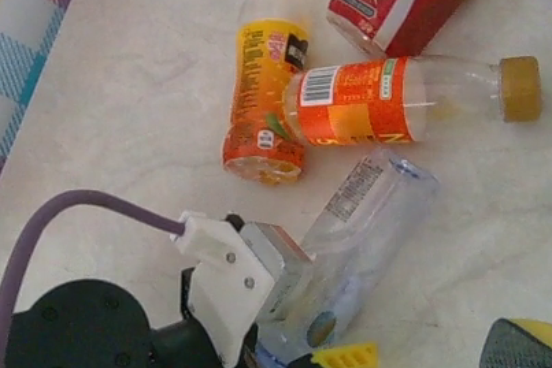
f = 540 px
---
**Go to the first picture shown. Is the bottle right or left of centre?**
right

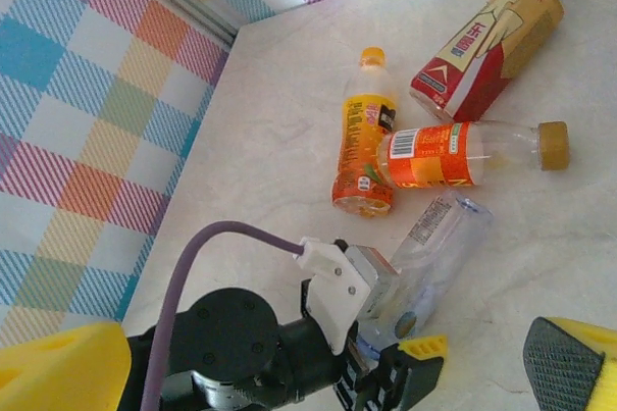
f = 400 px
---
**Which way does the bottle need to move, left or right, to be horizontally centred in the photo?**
left

